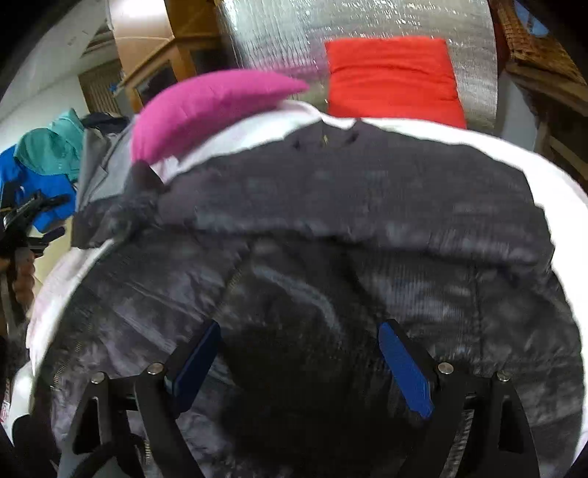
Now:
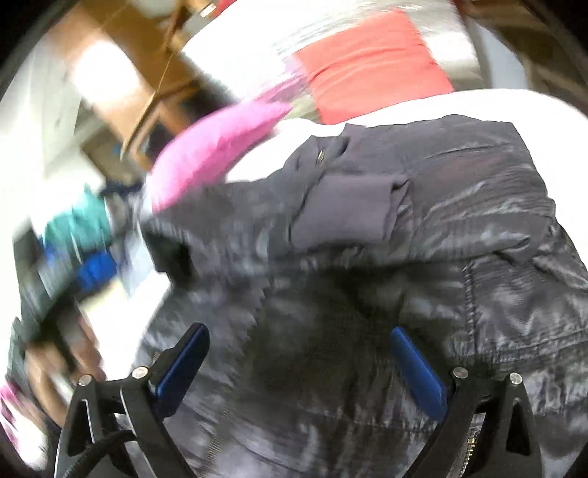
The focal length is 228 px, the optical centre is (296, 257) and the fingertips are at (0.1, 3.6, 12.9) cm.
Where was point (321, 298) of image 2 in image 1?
[311, 273]
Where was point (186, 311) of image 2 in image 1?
[138, 262]
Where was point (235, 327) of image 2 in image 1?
[197, 287]
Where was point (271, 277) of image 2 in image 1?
[252, 240]
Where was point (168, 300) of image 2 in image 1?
[120, 245]
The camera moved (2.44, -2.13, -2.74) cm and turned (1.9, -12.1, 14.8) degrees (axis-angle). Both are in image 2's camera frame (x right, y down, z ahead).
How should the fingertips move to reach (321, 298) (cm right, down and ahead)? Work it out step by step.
In image 1: (311, 273)
Lens distortion: small
Corrected for the turn = (311, 273) rotated by (-1.9, 12.1, -14.8) degrees = (365, 270)
Parallax in x = 365 - 321 = 44 px
Pixels from centre = 365 - 296 = 69 px
Depth = (focal length * move right - pixels from centre * move ahead) / parallax = (228 * 2.44 - 69 * (-2.74)) / 44 = (556.32 - (-189.06)) / 44 = 745.38 / 44 = 16.9 cm
Right of the camera = (x - centre x) * depth / focal length = (321 - 296) * 16.9 / 228 = 1.9 cm
Down from the camera = (y - centre y) * depth / focal length = (298 - 257) * 16.9 / 228 = 3.0 cm
Offset = (right, down, depth) - fingertips = (1.9, 3.0, 16.9) - (0.1, 3.6, 12.9) = (1.8, -0.6, 4.0) cm
If I closed now, would that point be between the fingertips? no
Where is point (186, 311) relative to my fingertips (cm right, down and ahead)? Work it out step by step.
In image 1: (138, 262)
Lens distortion: too large to triangulate
Depth ~ 25.9 cm
Right of the camera ~ -14.0 cm
Down from the camera ~ 6.9 cm
Offset = (right, down, depth) - fingertips = (-14.0, 6.9, 25.9) - (0.1, 3.6, 12.9) = (-14.1, 3.3, 13.0) cm
If I closed now, would that point be between the fingertips? no
